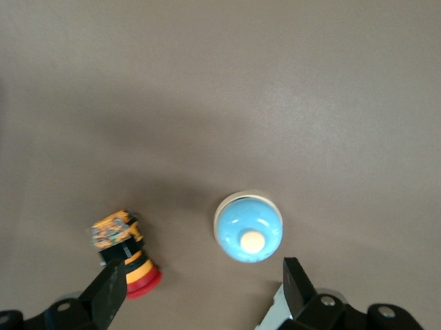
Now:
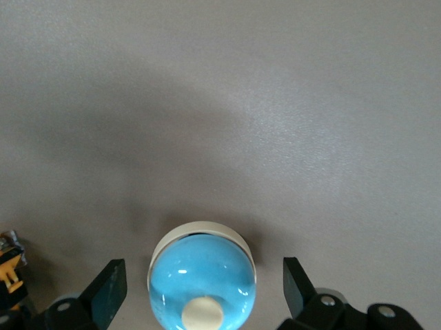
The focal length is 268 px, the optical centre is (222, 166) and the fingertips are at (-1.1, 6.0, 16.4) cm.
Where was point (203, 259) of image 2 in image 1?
[248, 211]
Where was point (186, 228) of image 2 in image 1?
[234, 196]
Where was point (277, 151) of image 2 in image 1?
[287, 141]
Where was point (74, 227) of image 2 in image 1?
[165, 202]
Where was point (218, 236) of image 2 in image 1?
[254, 198]
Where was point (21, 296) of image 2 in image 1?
[141, 245]
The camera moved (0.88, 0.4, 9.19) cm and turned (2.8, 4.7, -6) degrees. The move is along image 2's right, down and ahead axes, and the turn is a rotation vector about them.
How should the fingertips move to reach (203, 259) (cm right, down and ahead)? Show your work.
In image 1: (248, 211)
Lens distortion: small
With the camera's turn undone = (248, 211) rotated by (-2.8, -4.7, 6) degrees = (221, 226)
Disparity in y = 226 - 259 = -33 px
Pixels from centre = 226 - 166 = 60 px
Depth = (focal length * move down - pixels from centre * move ahead) / disparity = (268 * 0.4 - 60 * 9.19) / (-33) = (107.2 - 551.4) / (-33) = -444.2 / (-33) = 13.5 cm
Right of the camera = (x - centre x) * depth / focal length = (203 - 222) * 13.5 / 268 = -1.0 cm
Down from the camera = (y - centre y) * depth / focal length = (259 - 166) * 13.5 / 268 = 4.7 cm
Offset = (right, down, depth) - fingertips = (-1.0, 4.7, 13.5) - (-1.1, 6.0, 16.4) = (0.1, -1.3, -2.9) cm
Between the fingers? maybe
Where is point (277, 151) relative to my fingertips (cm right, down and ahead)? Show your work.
In image 1: (287, 141)
Lens distortion: small, but the parallax is too slight for a reliable depth
Estimated depth: about 15.8 cm
Right of the camera = (x - centre x) * depth / focal length = (277 - 222) * 15.8 / 268 = 3.2 cm
Down from the camera = (y - centre y) * depth / focal length = (151 - 166) * 15.8 / 268 = -0.9 cm
Offset = (right, down, depth) - fingertips = (3.2, -0.9, 15.8) - (-1.1, 6.0, 16.4) = (4.3, -6.9, -0.6) cm
Between the fingers? no
